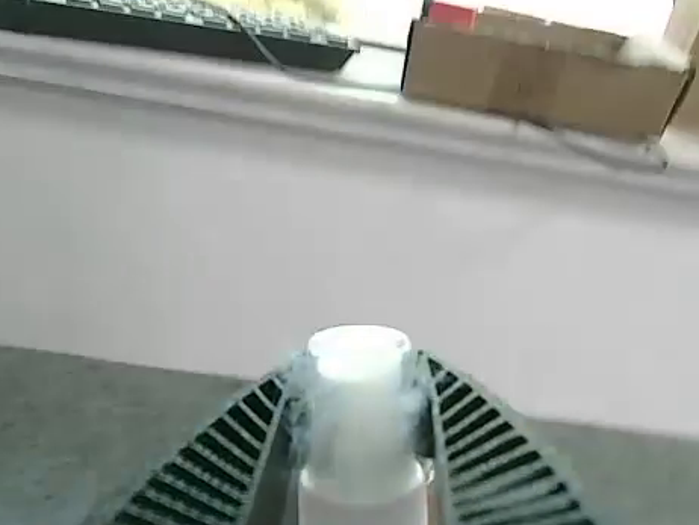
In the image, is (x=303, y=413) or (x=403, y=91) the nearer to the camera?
(x=303, y=413)

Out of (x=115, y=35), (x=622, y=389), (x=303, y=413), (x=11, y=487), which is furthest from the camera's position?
(x=622, y=389)

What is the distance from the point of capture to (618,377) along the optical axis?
63.2cm

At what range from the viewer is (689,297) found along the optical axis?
1.964 feet

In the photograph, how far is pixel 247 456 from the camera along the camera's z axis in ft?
0.362

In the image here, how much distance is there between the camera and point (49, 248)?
54.3 centimetres

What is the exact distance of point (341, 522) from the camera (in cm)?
12.9

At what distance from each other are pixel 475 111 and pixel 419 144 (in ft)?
0.169

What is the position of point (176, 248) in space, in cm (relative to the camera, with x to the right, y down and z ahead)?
(-14.0, -1.1, 55.0)

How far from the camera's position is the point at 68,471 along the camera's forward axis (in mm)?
466

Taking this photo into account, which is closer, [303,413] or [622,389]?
[303,413]

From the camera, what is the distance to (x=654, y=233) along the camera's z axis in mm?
569

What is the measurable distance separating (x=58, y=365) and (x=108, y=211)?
136 millimetres

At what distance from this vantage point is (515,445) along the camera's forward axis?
0.106 metres

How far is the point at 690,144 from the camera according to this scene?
57.5cm

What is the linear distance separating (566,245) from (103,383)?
39.5 centimetres

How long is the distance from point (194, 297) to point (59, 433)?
5.76 inches

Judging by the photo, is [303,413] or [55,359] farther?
[55,359]

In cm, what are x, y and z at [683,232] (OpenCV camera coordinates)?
(27.4, -2.5, 56.9)

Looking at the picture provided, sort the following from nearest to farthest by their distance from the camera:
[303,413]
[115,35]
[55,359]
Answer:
[303,413] < [115,35] < [55,359]

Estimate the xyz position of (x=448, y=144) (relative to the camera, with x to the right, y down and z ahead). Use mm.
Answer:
(75, -89, 519)

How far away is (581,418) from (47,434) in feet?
1.491
